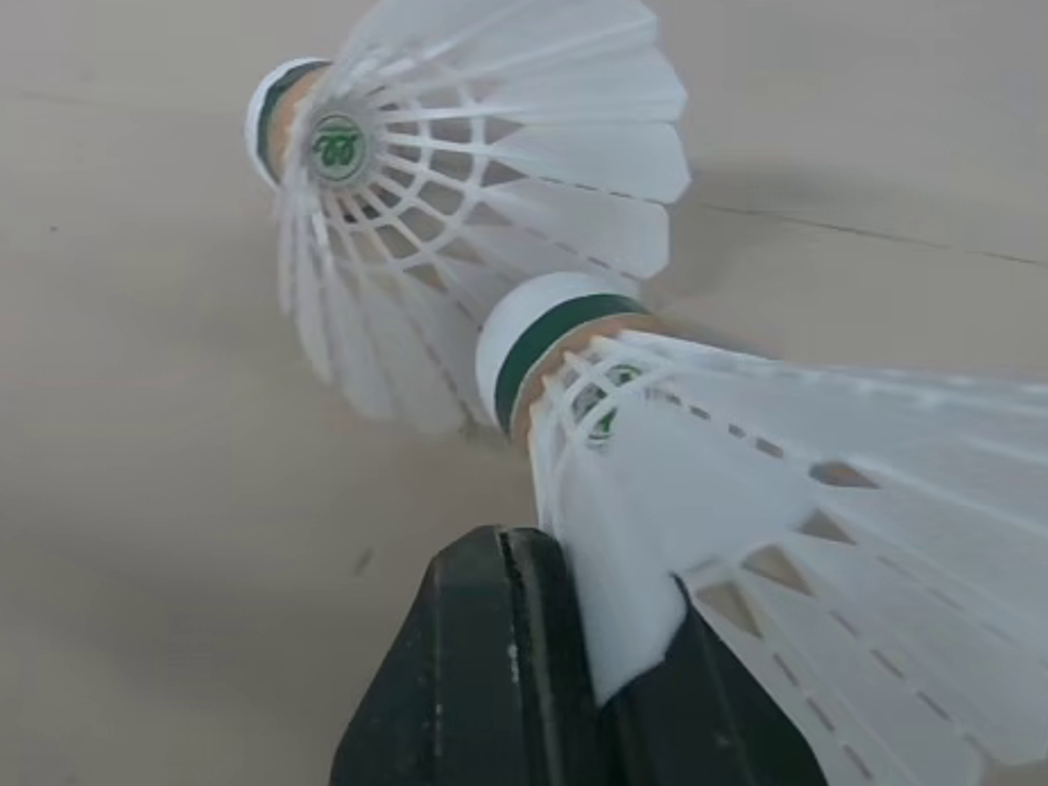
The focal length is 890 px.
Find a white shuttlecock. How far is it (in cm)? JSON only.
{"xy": [485, 141], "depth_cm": 15.3}
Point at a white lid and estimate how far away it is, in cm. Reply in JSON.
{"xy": [272, 78], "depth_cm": 16.0}
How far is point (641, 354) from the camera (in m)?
0.111
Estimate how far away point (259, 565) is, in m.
0.127
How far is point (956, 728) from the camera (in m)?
0.091
